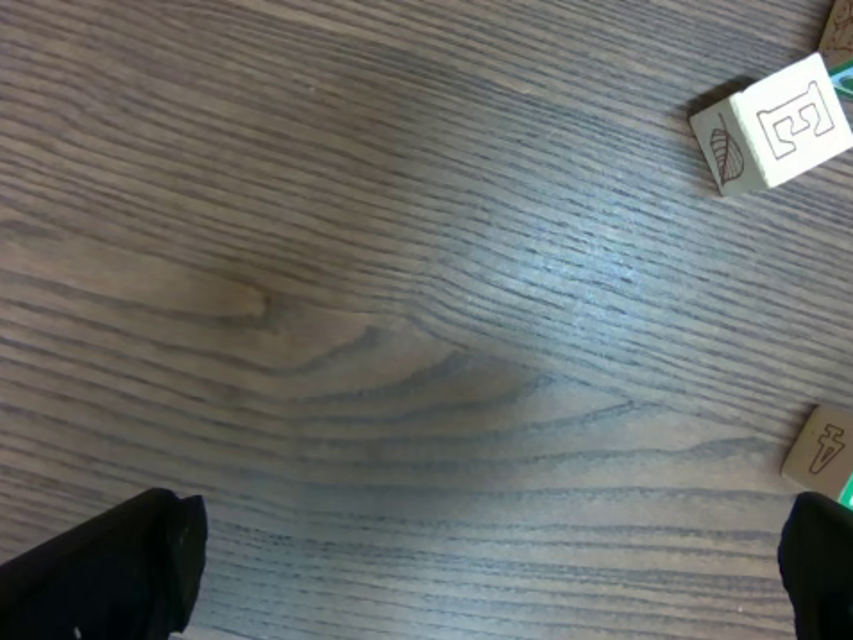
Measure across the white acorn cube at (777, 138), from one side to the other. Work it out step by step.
Actual size ≈ 3.0 cm
Opposite edges: (752, 86), (796, 176)
Apparent size = √((796 - 752)² + (176 - 86)²) = 100 px
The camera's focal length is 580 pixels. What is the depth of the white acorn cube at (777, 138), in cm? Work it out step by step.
Depth = focal length × actual size / apparent size = 580 × 3.0 / 100 = 17.4 cm
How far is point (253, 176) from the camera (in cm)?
19.2
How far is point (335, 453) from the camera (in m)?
0.20
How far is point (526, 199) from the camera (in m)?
0.20
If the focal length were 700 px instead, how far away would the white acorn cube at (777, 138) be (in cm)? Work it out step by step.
Depth = focal length × actual size / apparent size = 700 × 3.0 / 100 = 21.0 cm
